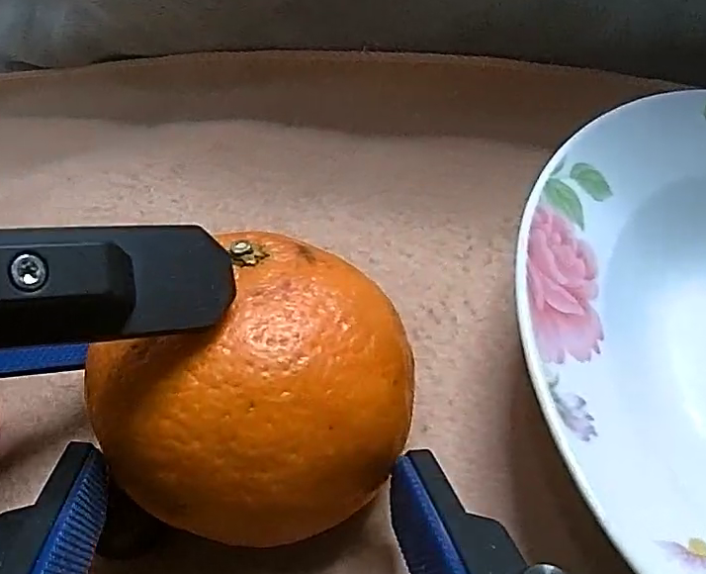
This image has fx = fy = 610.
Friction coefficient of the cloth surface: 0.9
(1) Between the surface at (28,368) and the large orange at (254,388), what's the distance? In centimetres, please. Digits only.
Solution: 6.9
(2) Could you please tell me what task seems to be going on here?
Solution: The gripper seems to be grasping an orange, perhaps to move it to the dish beside it.
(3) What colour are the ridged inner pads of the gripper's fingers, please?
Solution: Blue
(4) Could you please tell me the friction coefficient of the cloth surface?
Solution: 0.9
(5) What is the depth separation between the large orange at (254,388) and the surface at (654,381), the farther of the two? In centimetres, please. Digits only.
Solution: 3.8
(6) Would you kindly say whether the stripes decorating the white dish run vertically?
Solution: The dish has no stripes; it is decorated with flowers and leaves.
